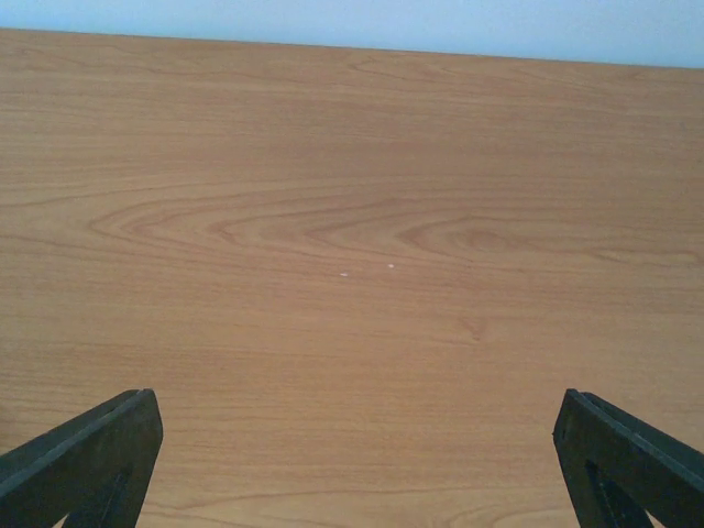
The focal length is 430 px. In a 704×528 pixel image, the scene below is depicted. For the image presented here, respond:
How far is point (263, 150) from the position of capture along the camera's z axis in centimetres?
36.0

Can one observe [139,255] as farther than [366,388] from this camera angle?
Yes

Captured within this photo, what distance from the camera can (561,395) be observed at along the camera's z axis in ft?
0.964

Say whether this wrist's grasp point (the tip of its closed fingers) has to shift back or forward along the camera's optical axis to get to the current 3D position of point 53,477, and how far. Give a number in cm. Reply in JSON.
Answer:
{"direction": "back", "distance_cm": 3.2}

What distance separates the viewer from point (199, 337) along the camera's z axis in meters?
0.301

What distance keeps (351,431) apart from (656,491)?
0.235m

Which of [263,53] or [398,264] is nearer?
[398,264]

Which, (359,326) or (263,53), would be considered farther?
(263,53)

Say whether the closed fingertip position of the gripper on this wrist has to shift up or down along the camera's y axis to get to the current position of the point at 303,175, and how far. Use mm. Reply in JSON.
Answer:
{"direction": "up", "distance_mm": 105}

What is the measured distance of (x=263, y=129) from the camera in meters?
0.367

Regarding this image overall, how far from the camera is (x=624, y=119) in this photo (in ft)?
1.258

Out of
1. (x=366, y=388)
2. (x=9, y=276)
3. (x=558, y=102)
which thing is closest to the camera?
(x=366, y=388)

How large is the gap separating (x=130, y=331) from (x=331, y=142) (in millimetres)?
214

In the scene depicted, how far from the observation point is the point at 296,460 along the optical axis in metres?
0.275

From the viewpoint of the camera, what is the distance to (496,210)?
34.5 centimetres

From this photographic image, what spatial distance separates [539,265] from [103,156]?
361mm

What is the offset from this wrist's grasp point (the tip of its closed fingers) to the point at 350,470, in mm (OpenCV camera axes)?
(-3, 98, 178)

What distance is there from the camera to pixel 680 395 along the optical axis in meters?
0.296

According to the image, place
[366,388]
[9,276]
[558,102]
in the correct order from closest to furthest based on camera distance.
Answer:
[366,388]
[9,276]
[558,102]

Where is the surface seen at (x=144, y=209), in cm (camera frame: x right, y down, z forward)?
(-16.3, -4.2, 33.6)

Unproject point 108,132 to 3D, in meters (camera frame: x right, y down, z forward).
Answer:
(-0.207, -0.111, 0.362)

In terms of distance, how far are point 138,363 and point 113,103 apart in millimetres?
231

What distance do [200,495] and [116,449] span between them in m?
0.223

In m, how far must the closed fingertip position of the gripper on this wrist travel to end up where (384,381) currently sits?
0.205

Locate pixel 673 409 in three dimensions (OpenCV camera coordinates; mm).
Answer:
(220, 101, 292)

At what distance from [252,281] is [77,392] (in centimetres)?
13.6

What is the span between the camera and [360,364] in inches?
11.73
